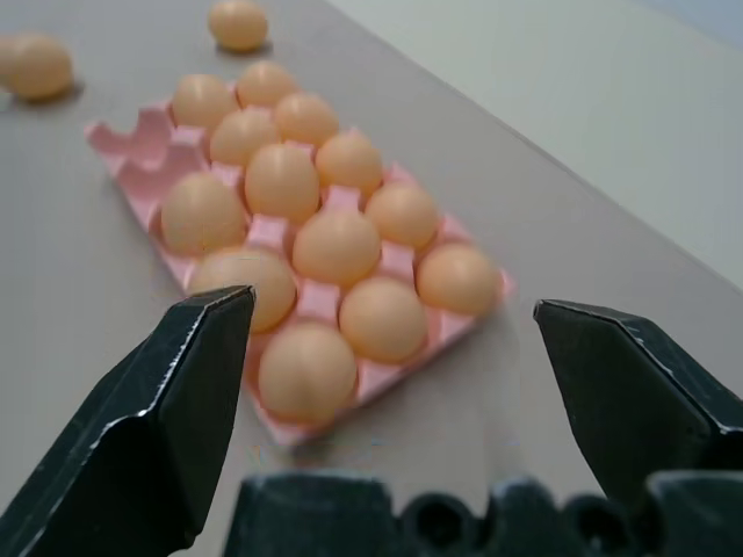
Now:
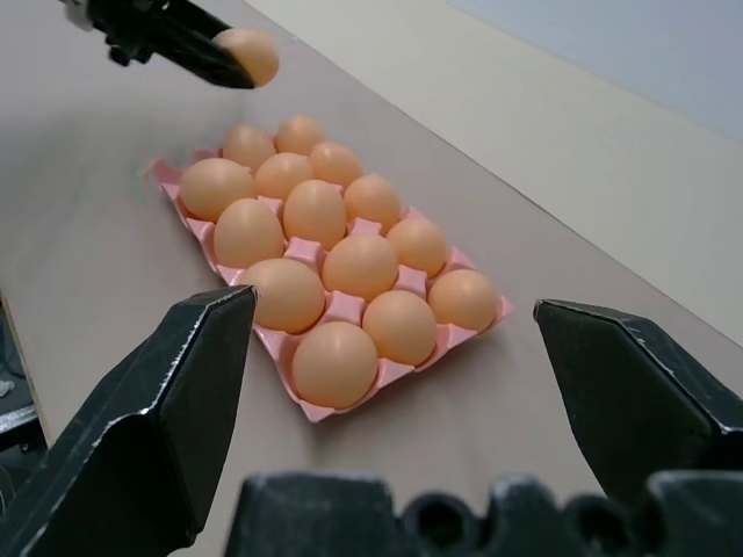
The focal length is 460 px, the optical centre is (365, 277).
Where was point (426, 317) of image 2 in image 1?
[412, 310]
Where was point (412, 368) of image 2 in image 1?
[399, 368]
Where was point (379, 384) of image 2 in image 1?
[359, 392]
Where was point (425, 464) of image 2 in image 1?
[416, 477]
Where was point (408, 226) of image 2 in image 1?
[391, 195]
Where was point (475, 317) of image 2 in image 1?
[470, 302]
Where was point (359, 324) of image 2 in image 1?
[334, 320]
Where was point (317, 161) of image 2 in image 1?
[283, 120]
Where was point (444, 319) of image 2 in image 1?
[435, 304]
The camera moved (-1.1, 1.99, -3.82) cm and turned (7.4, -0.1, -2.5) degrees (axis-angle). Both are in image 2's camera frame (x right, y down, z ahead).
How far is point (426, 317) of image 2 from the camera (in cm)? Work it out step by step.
In image 1: (412, 310)
Lens distortion: small
Without the rotation = (412, 310) rotated by (-7.4, 0.1, 2.5) degrees = (411, 373)
Parallax in y = 373 − 317 = 56 px
Pixels from centre = 373 − 277 = 96 px
Depth = (focal length × move down − pixels from centre × move ahead) ÷ parallax = (460 × 1.99 − 96 × (-3.82)) ÷ 56 = (915.4 − (-366.72)) ÷ 56 = 1282.12 ÷ 56 = 22.9 cm
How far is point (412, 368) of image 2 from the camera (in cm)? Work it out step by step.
In image 1: (399, 368)
Lens distortion: small
Without the rotation = (399, 368) rotated by (-7.4, 0.1, 2.5) degrees = (396, 433)
Parallax in y = 433 − 368 = 65 px
Pixels from centre = 433 − 277 = 156 px
Depth = (focal length × move down − pixels from centre × move ahead) ÷ parallax = (460 × 1.99 − 156 × (-3.82)) ÷ 65 = (915.4 − (-595.92)) ÷ 65 = 1511.32 ÷ 65 = 23.3 cm
